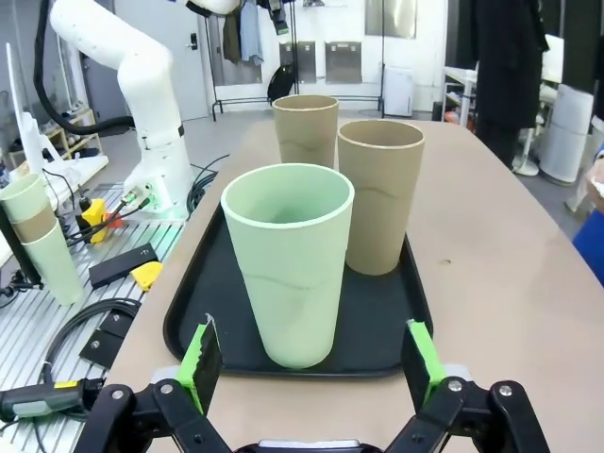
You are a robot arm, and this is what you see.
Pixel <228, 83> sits 148.9 inches from the camera.
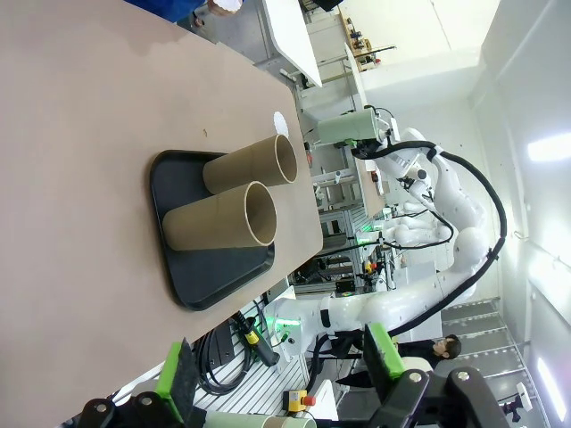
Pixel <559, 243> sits 89.9 inches from the camera.
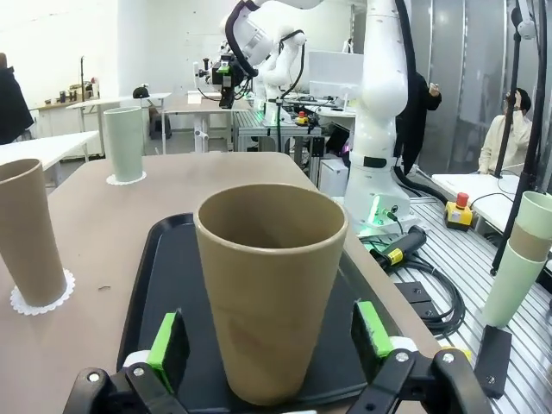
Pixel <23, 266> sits 9.7 inches from the camera.
